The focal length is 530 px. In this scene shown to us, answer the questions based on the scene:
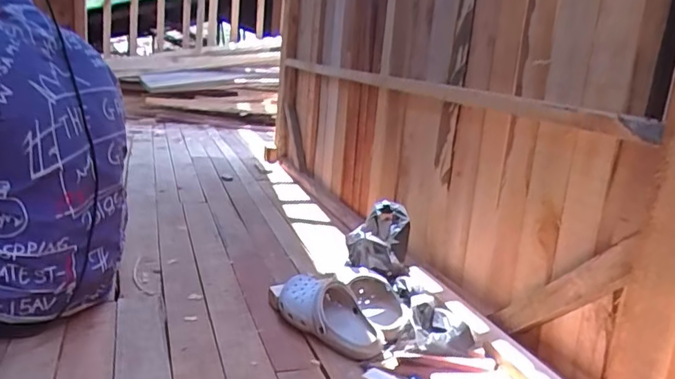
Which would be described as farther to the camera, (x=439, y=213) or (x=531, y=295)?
(x=439, y=213)

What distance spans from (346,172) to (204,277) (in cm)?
78.0

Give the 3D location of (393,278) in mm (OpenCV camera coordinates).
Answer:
(133, 211, 1259)

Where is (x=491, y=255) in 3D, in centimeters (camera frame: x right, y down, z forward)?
(34.9, 15.1, 120.8)

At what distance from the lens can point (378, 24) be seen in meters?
1.66

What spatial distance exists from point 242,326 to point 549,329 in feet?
2.00

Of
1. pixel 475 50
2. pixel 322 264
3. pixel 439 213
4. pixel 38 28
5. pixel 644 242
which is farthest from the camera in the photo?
pixel 322 264

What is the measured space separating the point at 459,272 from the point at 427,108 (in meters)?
0.45

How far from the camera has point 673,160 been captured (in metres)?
0.71

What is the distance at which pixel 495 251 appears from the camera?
3.918ft

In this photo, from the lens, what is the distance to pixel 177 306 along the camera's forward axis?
117.1 cm

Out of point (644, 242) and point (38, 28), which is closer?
point (644, 242)

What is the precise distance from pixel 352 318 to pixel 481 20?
70.1 centimetres

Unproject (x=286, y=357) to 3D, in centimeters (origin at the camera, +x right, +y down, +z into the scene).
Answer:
(-9.8, 32.1, 101.3)

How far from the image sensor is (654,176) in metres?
0.74

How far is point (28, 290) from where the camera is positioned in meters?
0.96

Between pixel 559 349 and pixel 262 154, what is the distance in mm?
1766

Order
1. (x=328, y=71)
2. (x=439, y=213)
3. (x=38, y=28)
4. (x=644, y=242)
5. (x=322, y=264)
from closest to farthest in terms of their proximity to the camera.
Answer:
(x=644, y=242), (x=38, y=28), (x=439, y=213), (x=322, y=264), (x=328, y=71)

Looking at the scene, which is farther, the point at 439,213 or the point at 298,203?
the point at 298,203

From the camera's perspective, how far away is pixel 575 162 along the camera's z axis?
36.81 inches

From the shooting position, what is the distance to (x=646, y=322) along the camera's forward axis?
0.75 m

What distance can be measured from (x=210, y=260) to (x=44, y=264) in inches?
20.95

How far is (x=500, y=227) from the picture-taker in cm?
116.3
